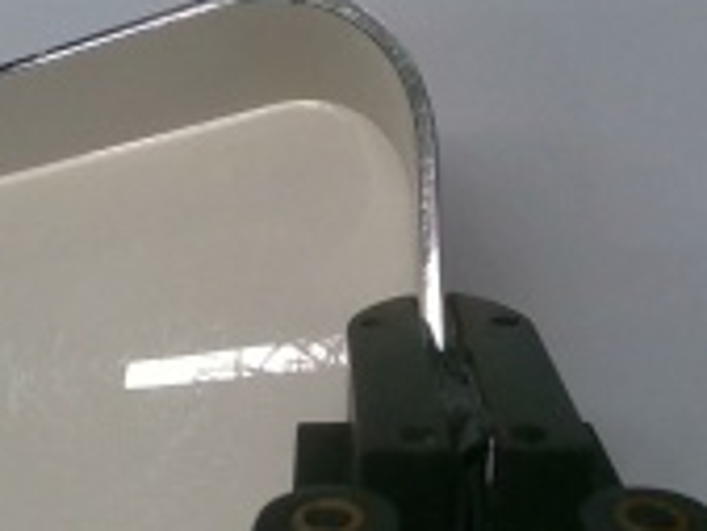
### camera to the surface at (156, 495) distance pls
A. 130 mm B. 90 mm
A. 130 mm

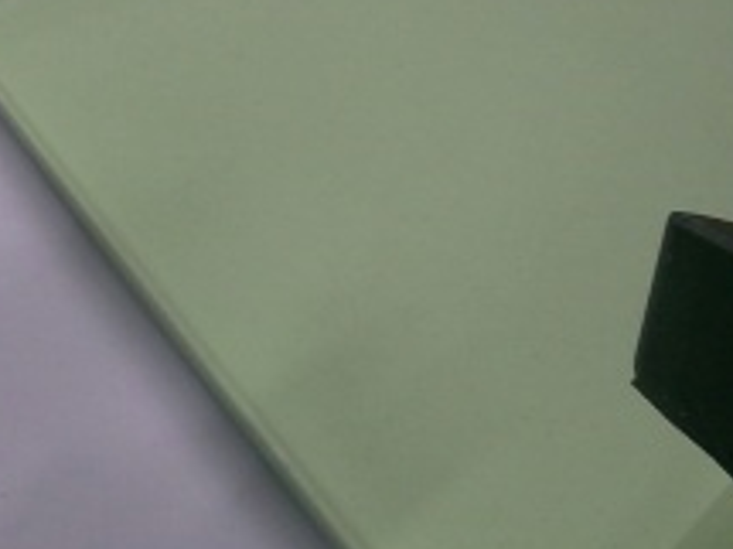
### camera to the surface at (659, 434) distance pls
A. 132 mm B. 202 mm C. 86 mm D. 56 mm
B. 202 mm

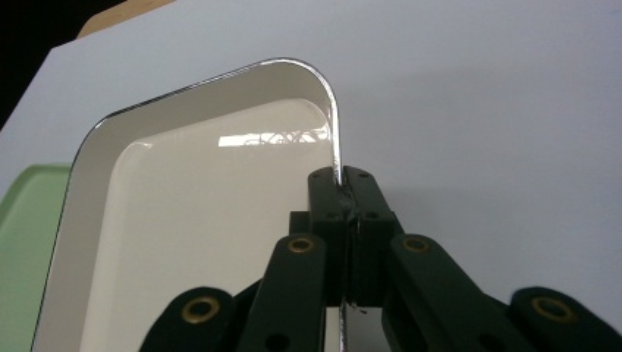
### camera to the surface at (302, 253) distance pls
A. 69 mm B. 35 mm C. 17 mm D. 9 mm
A. 69 mm

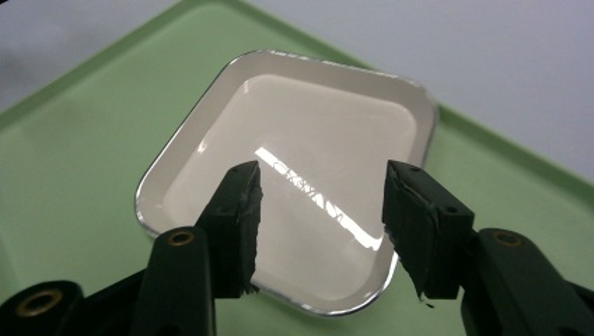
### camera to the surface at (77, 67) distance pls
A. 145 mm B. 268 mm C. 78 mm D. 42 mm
B. 268 mm

